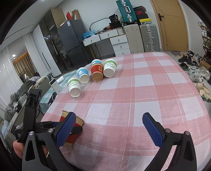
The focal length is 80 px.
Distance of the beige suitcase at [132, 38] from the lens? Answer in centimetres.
About 133.0 cm
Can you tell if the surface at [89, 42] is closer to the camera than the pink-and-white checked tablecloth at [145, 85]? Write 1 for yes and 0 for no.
0
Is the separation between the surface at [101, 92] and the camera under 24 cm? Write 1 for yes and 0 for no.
0
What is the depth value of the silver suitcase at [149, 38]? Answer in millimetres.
About 1205 mm
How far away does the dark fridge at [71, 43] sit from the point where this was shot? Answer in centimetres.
About 161.6 cm
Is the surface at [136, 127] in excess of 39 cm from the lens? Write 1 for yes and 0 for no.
0
